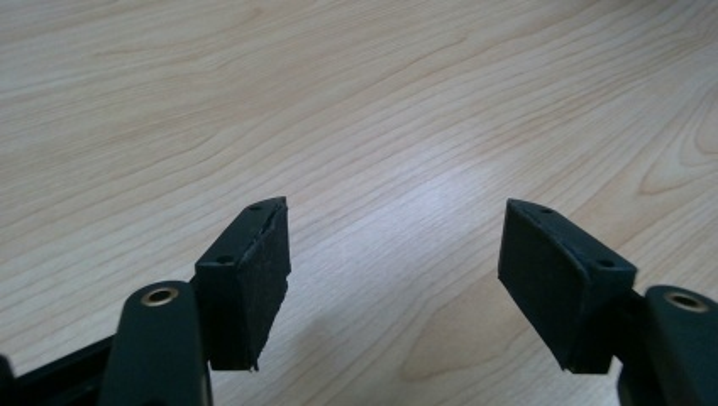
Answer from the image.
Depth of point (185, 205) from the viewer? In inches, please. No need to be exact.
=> 6 inches
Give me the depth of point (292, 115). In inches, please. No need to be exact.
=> 7 inches
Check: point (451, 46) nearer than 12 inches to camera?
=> yes
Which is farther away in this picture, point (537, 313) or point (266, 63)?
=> point (266, 63)
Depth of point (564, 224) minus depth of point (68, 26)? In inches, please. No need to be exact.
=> -5 inches
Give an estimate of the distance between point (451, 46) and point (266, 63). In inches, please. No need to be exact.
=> 4 inches
